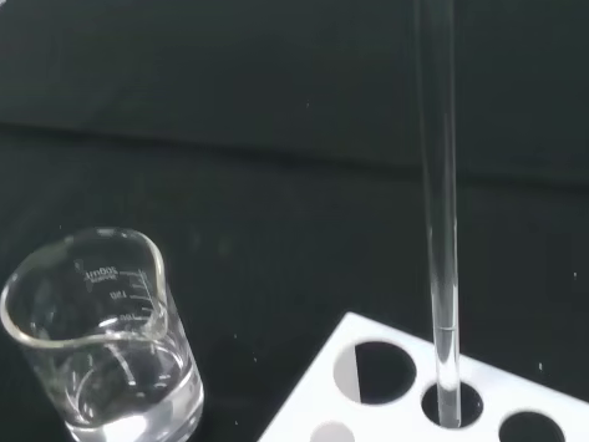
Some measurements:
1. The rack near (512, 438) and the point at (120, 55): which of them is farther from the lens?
point at (120, 55)
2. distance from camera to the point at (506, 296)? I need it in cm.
41
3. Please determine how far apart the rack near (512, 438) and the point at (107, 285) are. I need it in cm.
20
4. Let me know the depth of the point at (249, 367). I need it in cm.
40
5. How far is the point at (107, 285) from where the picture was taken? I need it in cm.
37
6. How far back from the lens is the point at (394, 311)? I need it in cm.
41
